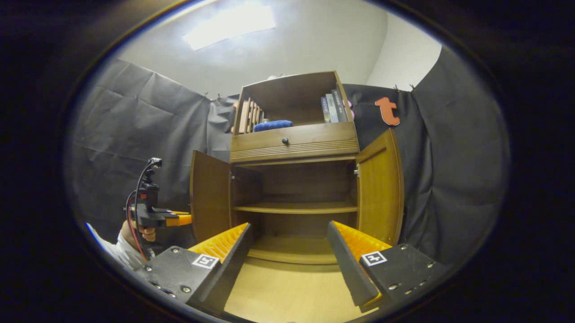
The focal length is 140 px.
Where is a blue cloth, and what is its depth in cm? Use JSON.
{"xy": [272, 126], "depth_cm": 68.4}
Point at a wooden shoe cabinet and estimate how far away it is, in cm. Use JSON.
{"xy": [294, 143], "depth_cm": 61.0}
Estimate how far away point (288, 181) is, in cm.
98.5
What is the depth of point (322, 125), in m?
0.601
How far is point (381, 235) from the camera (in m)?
0.266
